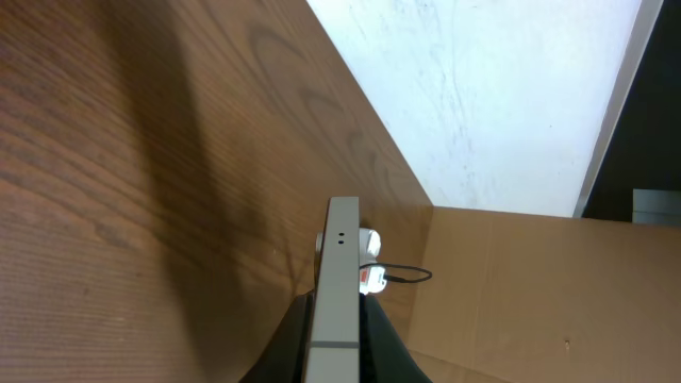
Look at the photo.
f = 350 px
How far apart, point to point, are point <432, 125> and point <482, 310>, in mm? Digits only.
515
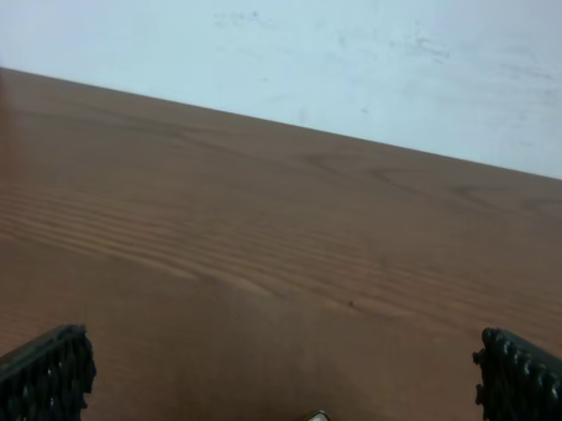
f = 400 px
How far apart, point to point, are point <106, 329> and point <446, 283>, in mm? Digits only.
287
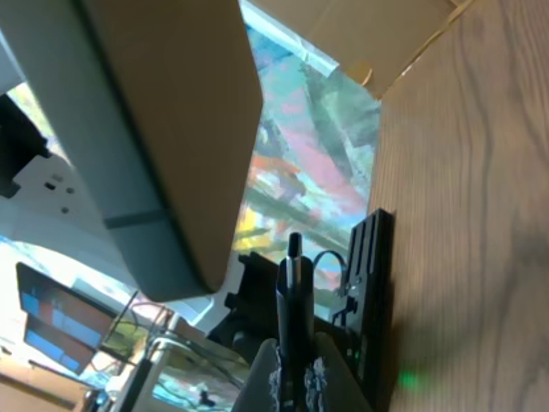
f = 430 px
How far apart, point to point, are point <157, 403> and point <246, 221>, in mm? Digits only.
696
